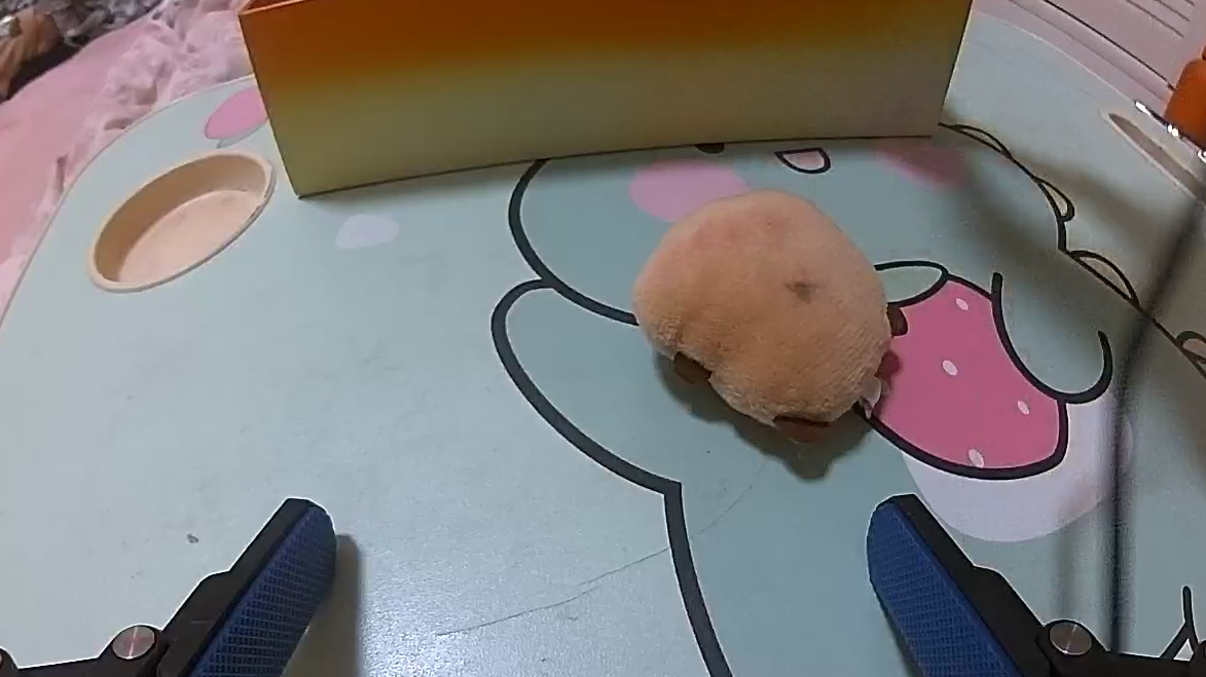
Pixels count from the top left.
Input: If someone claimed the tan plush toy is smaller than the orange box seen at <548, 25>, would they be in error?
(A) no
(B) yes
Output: A
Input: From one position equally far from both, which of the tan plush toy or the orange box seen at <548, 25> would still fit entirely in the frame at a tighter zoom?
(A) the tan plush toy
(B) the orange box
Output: A
